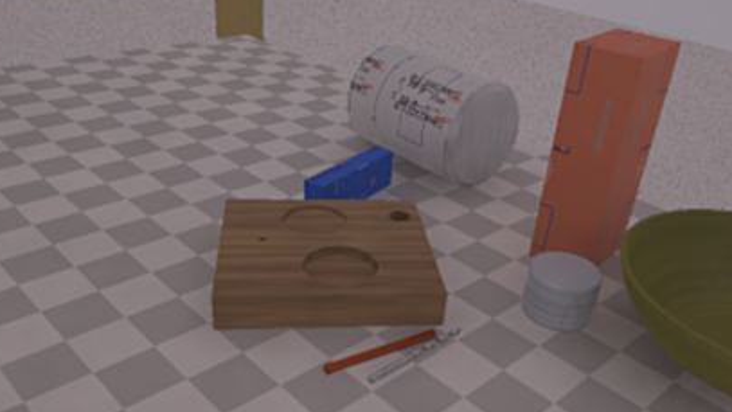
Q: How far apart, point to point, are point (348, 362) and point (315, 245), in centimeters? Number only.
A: 7.8
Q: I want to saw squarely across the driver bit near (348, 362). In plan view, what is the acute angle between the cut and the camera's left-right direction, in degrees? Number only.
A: 58
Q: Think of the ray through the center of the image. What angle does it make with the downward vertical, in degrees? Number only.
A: 63
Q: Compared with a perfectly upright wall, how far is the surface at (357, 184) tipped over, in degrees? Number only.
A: 0
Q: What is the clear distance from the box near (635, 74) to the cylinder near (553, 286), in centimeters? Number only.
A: 2.1
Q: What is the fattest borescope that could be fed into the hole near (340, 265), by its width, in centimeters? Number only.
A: 3.8
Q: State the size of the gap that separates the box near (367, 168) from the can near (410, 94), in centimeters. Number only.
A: 1.6
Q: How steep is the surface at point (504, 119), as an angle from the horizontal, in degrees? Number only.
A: 90
